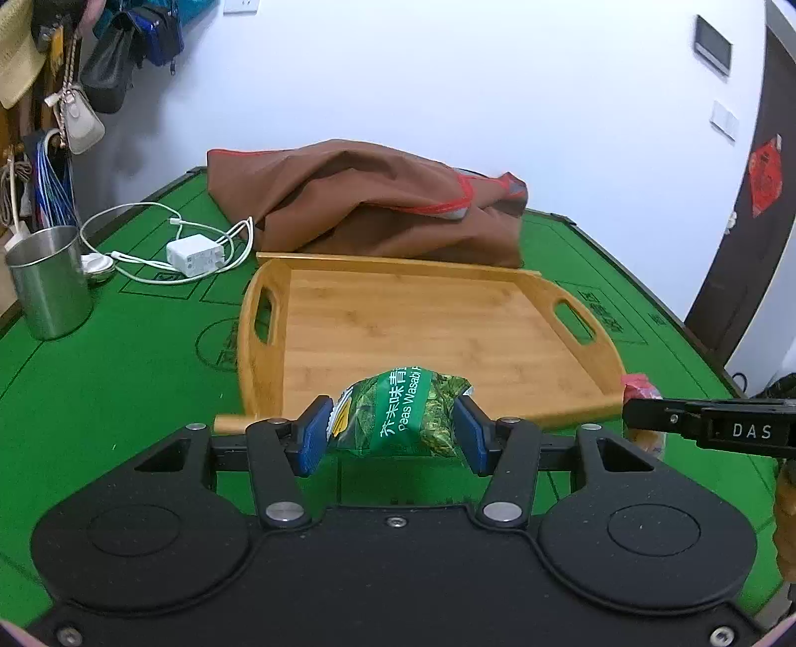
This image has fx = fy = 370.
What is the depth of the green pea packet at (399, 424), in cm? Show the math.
Actual size: about 3.6 cm
Opposite edges: (399, 368), (399, 456)
Apparent size = 456 - 368 = 88 px
Distance from the camera = focal length * actual size / apparent size = 370 * 3.6 / 88 = 15.1 cm
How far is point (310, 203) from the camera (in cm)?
40.5
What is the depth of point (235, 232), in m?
0.482
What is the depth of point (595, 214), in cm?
93.5
